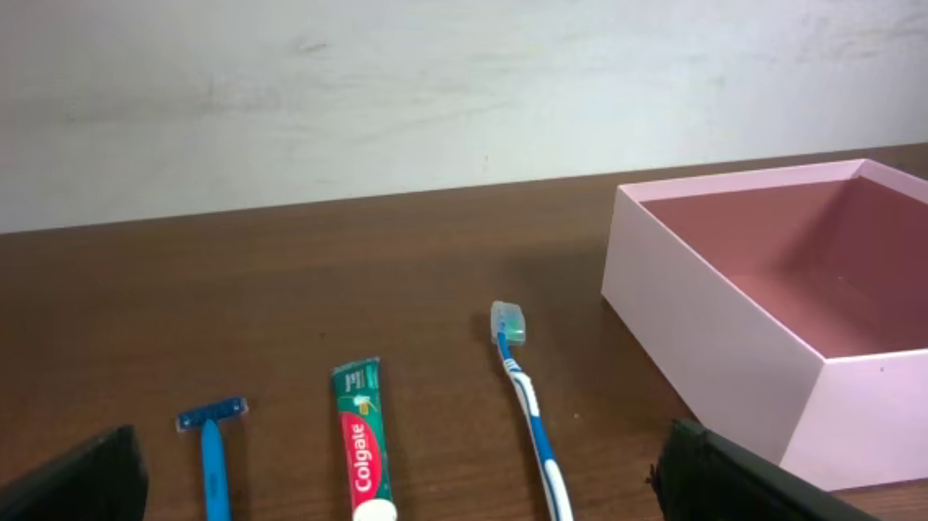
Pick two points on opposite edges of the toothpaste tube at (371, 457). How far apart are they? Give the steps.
True size ≈ 2.0 cm
Edge pixels: (348, 460), (387, 456)
Size in the image = √((387 - 348)² + (460 - 456)²) = 39 px
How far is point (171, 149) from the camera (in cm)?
59.3
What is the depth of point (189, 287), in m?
0.475
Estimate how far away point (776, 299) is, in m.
0.395
